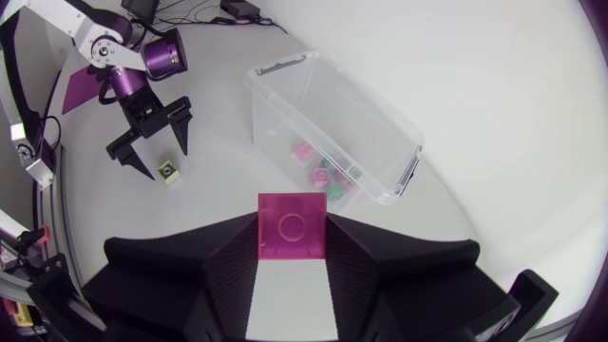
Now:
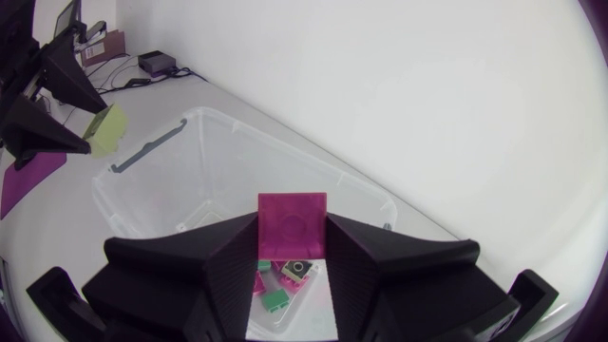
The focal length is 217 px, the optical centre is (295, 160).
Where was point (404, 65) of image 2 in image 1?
[449, 64]
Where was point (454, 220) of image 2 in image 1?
[460, 194]
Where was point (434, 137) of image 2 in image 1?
[459, 122]
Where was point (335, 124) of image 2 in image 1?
[390, 93]
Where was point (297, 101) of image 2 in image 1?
[365, 68]
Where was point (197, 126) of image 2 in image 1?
[310, 64]
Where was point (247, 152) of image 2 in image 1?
[342, 88]
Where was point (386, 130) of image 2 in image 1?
[426, 107]
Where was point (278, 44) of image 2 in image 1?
[360, 22]
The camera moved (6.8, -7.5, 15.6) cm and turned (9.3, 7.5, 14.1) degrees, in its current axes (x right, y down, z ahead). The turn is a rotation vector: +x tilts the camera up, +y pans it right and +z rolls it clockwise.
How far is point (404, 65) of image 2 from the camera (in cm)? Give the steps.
Same point in image 1: (449, 64)
Lens distortion: too large to triangulate
Estimated depth ≈ 34.7 cm
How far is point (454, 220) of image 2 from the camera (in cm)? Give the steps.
Same point in image 1: (460, 194)
Lens distortion: too large to triangulate
Estimated depth ≈ 40.9 cm
